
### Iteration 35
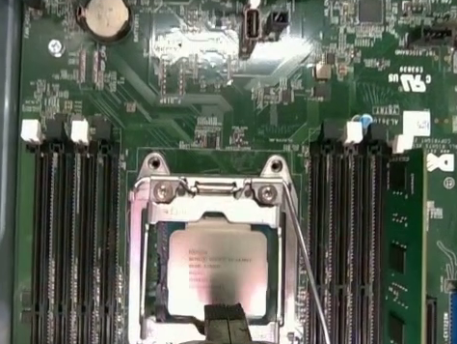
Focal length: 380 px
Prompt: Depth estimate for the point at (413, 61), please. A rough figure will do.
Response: 7 inches

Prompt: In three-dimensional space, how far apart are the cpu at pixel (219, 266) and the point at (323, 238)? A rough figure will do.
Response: 2 inches

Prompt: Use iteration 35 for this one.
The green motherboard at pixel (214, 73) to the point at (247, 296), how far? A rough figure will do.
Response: 4 inches


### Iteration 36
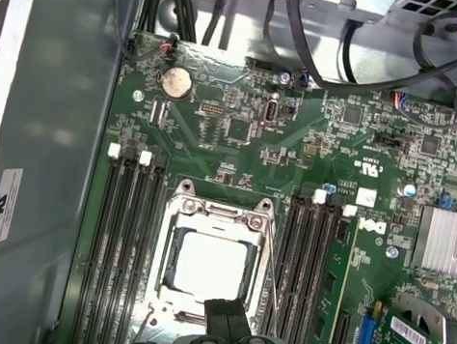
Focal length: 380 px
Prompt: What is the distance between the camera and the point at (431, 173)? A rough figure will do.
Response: 11 inches


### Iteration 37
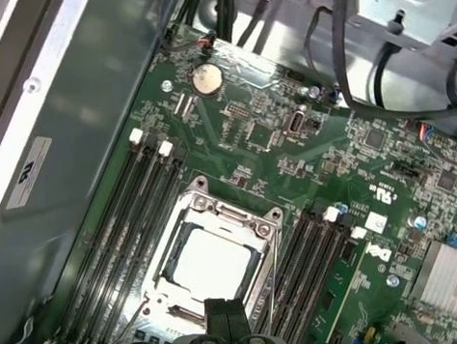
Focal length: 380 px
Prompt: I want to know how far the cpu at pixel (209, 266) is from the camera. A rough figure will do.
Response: 10 inches

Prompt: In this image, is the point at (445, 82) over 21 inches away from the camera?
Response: No

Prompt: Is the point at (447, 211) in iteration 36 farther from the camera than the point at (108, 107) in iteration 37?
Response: Yes

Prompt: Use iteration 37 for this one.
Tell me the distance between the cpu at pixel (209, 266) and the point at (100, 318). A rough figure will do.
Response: 3 inches

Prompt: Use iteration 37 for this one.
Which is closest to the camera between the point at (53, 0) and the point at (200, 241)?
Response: The point at (53, 0)

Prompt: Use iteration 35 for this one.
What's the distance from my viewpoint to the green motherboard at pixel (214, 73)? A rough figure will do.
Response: 7 inches

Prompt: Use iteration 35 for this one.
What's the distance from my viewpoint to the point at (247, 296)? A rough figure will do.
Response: 7 inches

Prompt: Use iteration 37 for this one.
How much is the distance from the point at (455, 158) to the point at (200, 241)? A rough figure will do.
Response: 7 inches

